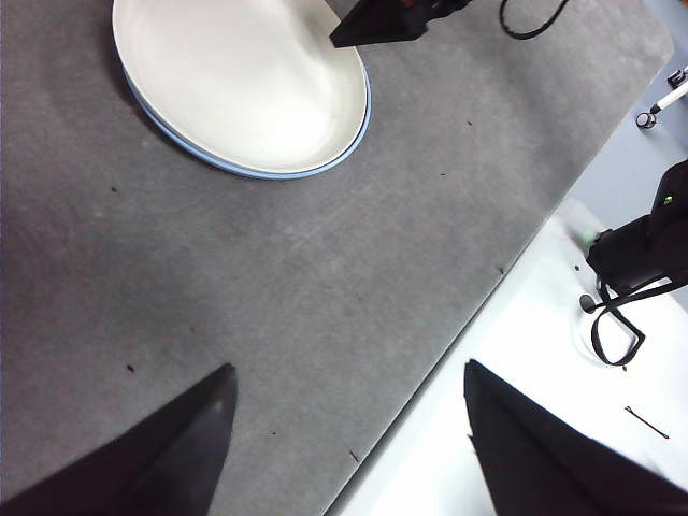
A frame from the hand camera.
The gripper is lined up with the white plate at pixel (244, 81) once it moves 9.0 centimeters left and 6.7 centimeters up.
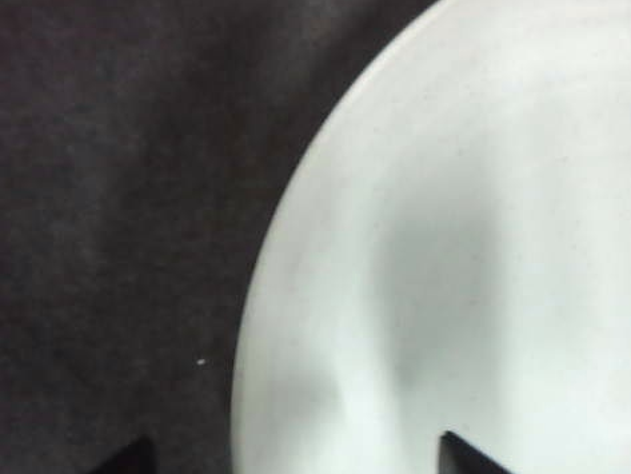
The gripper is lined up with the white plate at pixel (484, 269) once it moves 4.3 centimeters right and 2.9 centimeters up.
